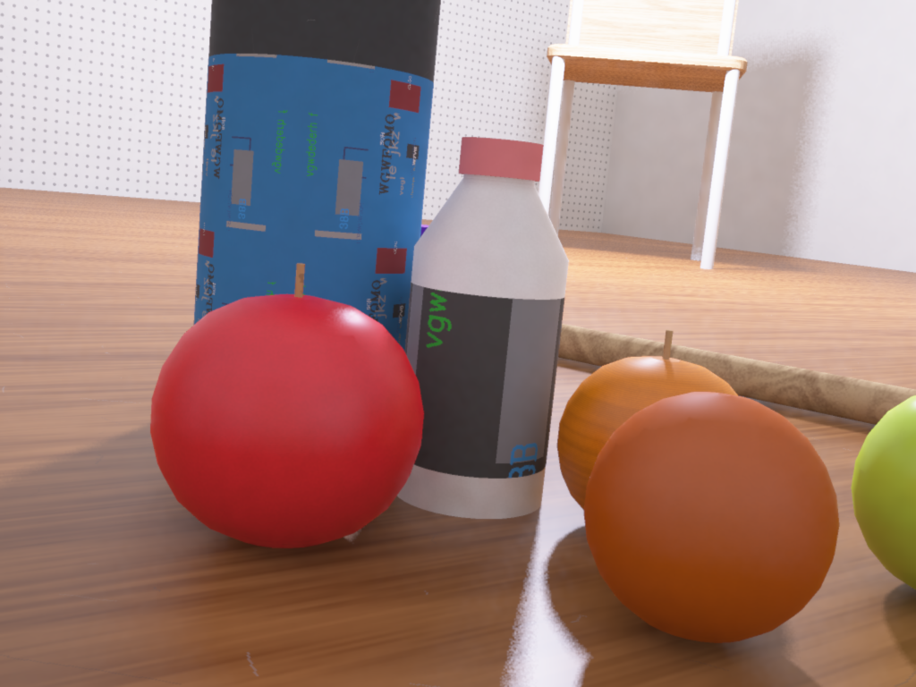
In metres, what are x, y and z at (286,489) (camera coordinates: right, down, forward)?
(-0.047, 0.040, 0.269)

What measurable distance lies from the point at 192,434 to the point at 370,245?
0.385 ft

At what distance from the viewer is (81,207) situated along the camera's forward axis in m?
2.250

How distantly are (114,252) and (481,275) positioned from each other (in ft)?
3.240

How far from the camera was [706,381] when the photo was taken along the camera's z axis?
326 mm

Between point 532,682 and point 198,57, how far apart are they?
3294 millimetres

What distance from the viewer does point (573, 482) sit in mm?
333

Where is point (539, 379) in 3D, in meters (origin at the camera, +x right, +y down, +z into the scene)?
(0.029, 0.013, 0.348)

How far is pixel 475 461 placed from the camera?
1.126 feet

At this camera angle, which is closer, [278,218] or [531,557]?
[531,557]

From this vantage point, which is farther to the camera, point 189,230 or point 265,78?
point 189,230

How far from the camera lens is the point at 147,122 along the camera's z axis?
3.180 meters

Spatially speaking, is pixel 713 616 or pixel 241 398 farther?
pixel 241 398

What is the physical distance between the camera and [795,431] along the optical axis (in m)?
0.253

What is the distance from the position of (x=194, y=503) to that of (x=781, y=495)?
0.161 meters

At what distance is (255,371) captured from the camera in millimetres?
269

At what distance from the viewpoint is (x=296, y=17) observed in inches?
13.42

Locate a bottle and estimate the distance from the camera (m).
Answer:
[486,337], 0.337 m
